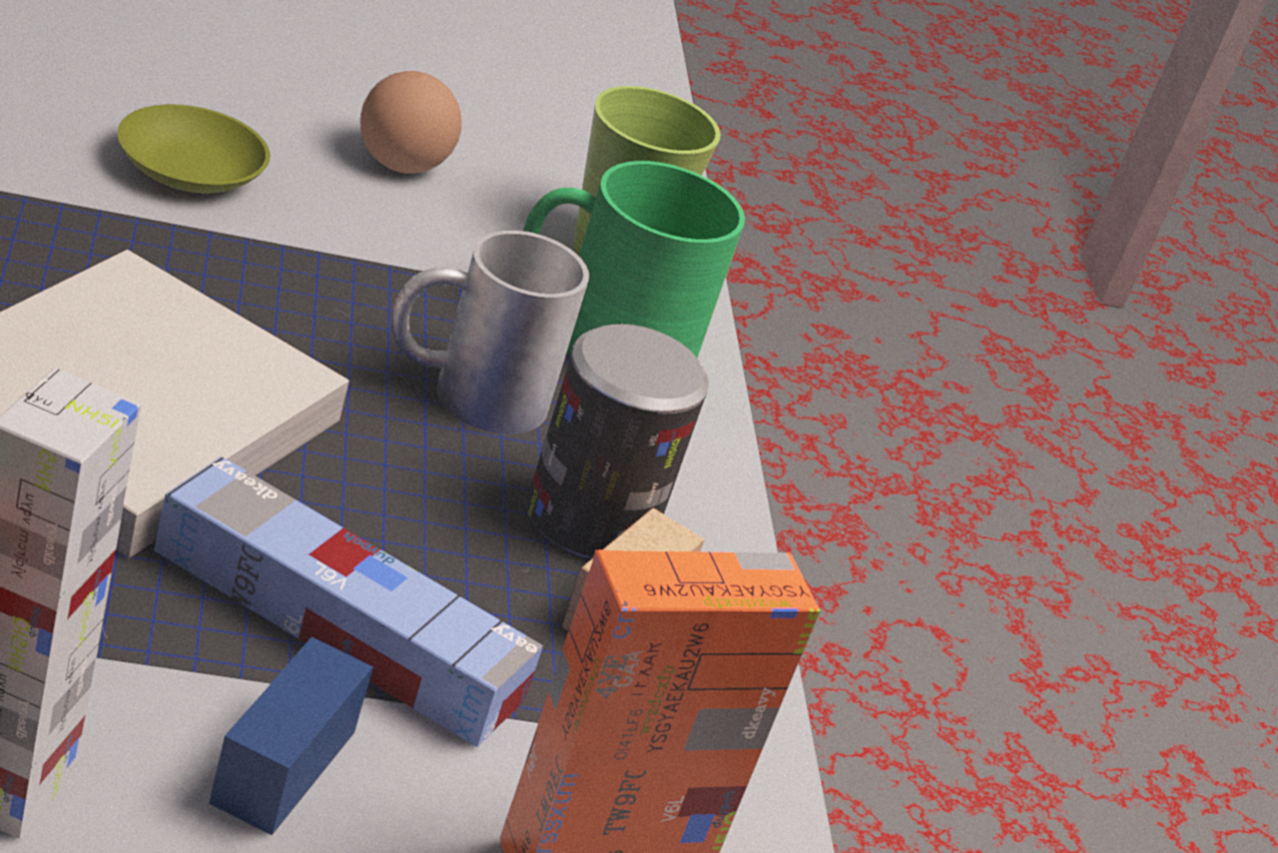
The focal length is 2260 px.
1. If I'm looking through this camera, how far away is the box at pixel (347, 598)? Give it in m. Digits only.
1.08
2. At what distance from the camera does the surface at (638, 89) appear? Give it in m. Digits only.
1.45
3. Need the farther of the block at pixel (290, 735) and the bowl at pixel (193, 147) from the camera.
bowl
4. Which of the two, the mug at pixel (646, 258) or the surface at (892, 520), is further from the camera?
surface at (892, 520)
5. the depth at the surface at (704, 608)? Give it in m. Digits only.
0.92
